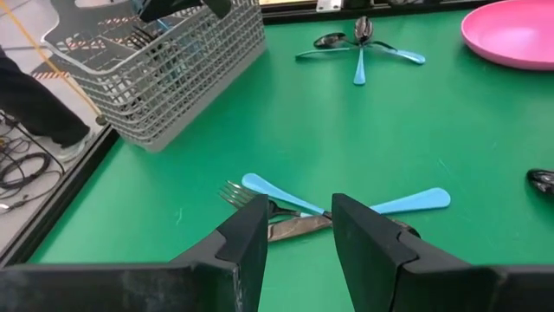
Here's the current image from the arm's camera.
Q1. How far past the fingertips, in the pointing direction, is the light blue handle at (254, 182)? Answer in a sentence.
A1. For the fingertips to be even with the light blue handle at (254, 182), the arm must advance 21.1cm.

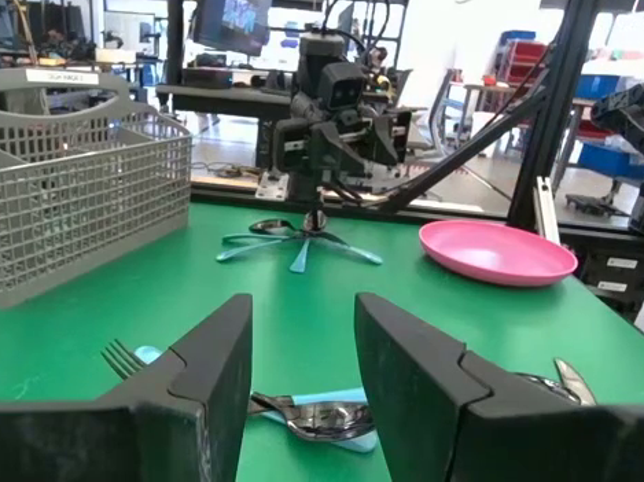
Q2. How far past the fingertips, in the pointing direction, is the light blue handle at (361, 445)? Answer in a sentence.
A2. For the fingertips to be even with the light blue handle at (361, 445), the arm must advance 13.4cm.

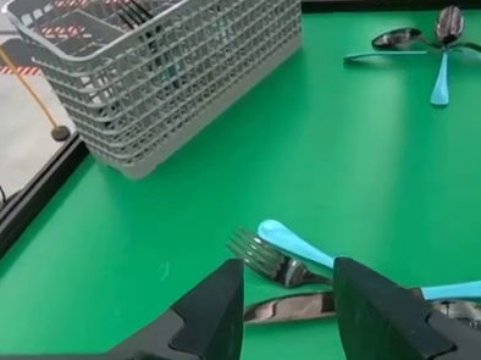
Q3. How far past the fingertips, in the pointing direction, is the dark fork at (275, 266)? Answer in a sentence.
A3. For the fingertips to be even with the dark fork at (275, 266), the arm must advance 17.5cm.

